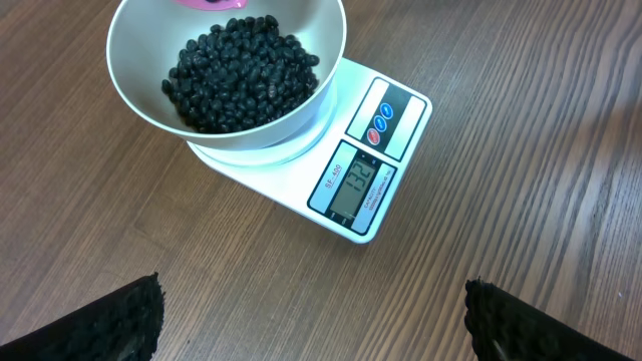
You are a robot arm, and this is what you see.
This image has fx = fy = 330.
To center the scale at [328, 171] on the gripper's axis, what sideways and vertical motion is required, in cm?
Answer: 0.6 centimeters to the right, 4.3 centimeters down
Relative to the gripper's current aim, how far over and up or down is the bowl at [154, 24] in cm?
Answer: 13.3 centimeters to the left, 7.1 centimeters up
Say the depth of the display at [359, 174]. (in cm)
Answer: approx. 28.1 centimeters
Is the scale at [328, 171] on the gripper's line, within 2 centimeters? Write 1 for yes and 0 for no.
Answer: 0
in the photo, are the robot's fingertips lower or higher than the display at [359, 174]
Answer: lower
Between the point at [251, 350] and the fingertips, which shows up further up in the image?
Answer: the fingertips
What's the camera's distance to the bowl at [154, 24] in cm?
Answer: approx. 25.8 centimeters
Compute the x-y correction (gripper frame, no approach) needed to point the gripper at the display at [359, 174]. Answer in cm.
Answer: 3.3 centimeters to the right, 4.7 centimeters down
